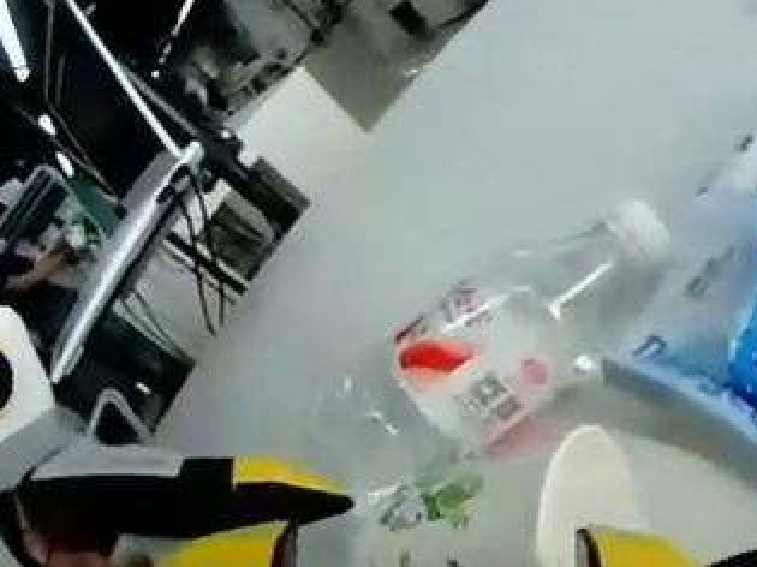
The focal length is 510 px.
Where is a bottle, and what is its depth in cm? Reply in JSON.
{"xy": [525, 325], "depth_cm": 17.5}
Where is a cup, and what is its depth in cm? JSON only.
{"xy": [465, 546], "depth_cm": 12.0}
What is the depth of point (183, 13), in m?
3.83
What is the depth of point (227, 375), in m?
0.44
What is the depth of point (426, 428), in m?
0.19
